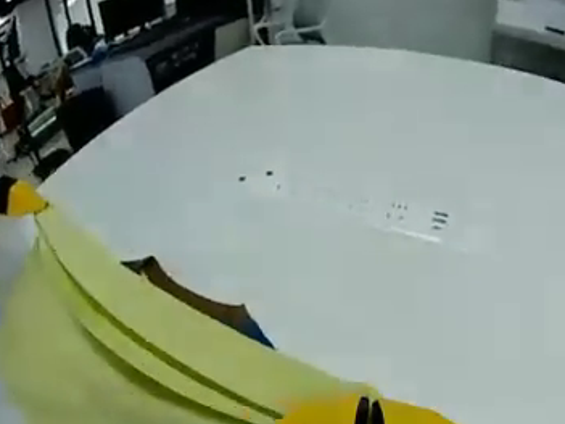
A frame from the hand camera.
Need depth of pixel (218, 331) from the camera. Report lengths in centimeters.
Estimated at 18.7 cm.

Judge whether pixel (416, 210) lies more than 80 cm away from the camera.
No

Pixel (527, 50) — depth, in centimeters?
About 157.0 cm from the camera.

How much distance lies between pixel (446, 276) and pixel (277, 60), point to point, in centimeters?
They're about 70.9 cm apart.

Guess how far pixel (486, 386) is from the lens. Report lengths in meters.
Close to 0.171 m.

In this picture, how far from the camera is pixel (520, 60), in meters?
Pixel (520, 60) sits about 1.645 m away.

